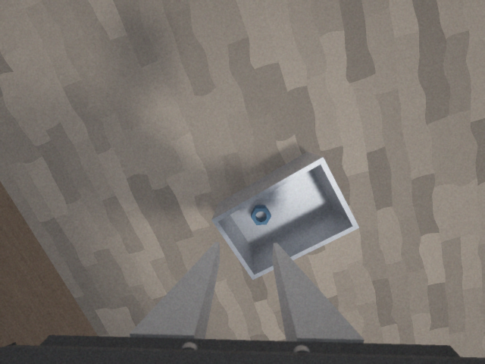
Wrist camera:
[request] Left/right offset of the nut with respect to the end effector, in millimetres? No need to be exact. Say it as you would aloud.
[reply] right by fourteen millimetres
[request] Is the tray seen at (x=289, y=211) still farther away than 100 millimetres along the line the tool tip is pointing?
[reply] no
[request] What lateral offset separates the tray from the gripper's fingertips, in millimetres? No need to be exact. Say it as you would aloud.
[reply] right by forty millimetres
